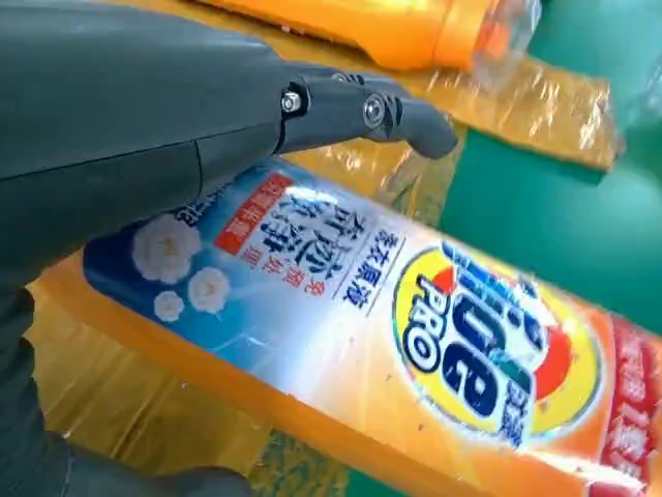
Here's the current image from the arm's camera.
Query: how much further is pixel (x=262, y=32) than pixel (x=186, y=452) from the cam
Give it in cm.
Result: 19.2 centimeters
Query: What's the z-distance of pixel (x=131, y=309) from the camera, in cm?
Result: 11.8 centimeters
Query: Report the point-to-point distance between pixel (x=399, y=158) and pixel (x=218, y=451). Give it in cm.
Result: 18.4 centimeters
Query: Camera distance of pixel (x=389, y=419), in cm?
Result: 11.2 centimeters
Query: how far is pixel (x=389, y=419) from pixel (x=131, y=309) in real life
Give it in cm.
Result: 7.3 centimeters
Query: Between pixel (x=560, y=331) and pixel (x=218, y=451), which is further from where the shot was taken?
Result: Pixel (x=218, y=451)
Query: How far do you reckon pixel (x=262, y=32) is from pixel (x=186, y=452), in cm?
Result: 30.7 centimeters
